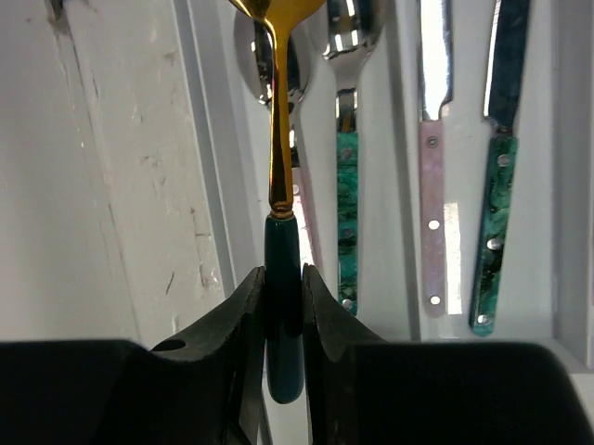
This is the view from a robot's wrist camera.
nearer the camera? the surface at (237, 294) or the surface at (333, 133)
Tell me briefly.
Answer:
Closer: the surface at (237, 294)
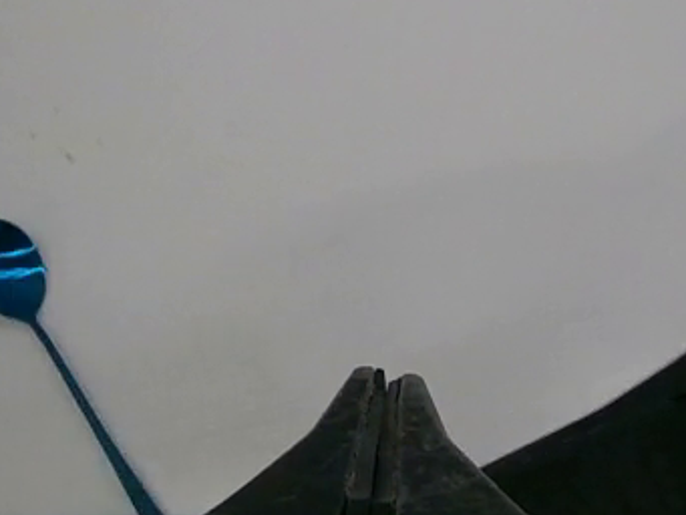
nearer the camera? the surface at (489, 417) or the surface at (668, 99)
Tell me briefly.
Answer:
Closer: the surface at (489, 417)
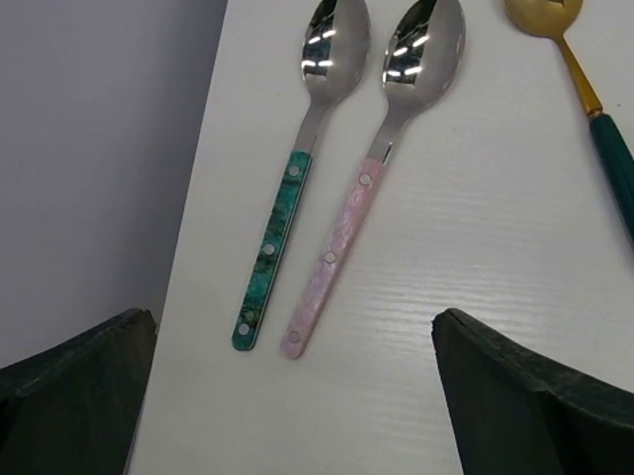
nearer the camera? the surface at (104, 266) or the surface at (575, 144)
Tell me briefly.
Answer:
Closer: the surface at (575, 144)
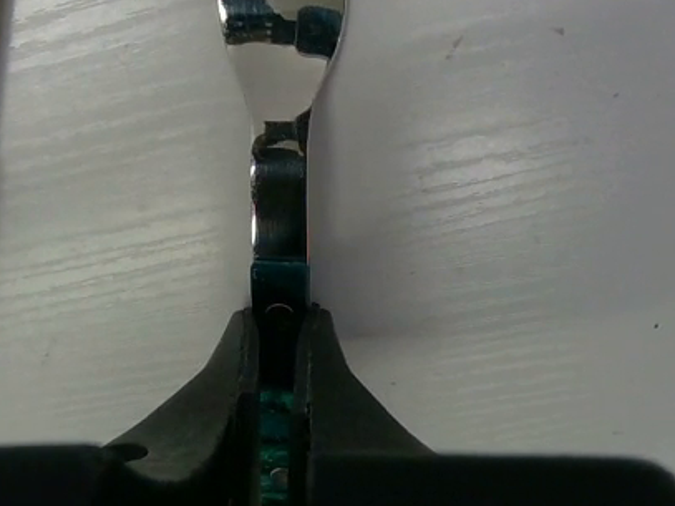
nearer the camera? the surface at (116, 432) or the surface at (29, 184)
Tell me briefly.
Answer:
Closer: the surface at (29, 184)
